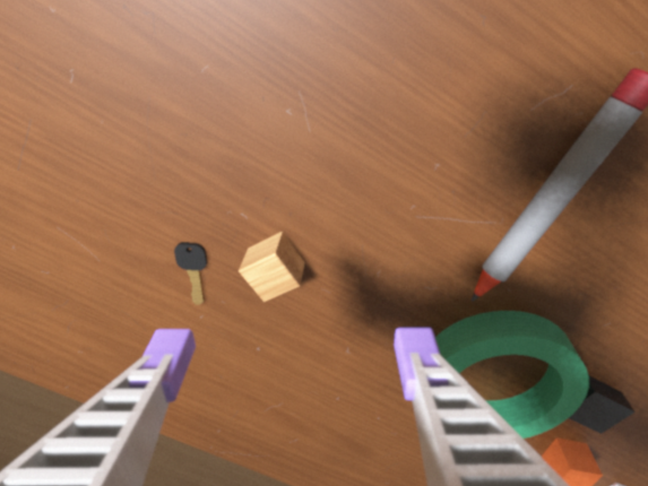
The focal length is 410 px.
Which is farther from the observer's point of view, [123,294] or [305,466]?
[305,466]

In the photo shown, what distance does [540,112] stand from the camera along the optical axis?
20.7 centimetres

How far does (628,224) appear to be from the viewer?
235mm

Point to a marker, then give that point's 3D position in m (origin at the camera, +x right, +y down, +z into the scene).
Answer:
(570,174), at (0.125, -0.035, 0.208)

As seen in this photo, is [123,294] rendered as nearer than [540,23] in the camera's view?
No

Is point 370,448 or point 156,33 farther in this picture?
point 370,448

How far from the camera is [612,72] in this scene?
0.195 meters

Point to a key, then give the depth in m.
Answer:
(192,266), 0.269 m

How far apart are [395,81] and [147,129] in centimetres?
13.5

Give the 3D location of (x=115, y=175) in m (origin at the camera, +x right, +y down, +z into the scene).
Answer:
(-0.121, -0.039, 0.244)

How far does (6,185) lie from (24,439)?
214.3 centimetres

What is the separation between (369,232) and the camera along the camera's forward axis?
0.251 metres

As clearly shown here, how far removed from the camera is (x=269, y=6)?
0.192m

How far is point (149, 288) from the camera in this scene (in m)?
0.287

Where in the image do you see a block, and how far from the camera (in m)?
(273, 267), 0.237 m

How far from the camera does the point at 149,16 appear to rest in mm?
198

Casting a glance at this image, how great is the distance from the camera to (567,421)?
327 mm

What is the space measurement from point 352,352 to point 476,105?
18.7 cm

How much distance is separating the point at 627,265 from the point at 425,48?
0.594 ft

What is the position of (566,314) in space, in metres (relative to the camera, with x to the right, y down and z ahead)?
(0.161, 0.048, 0.272)
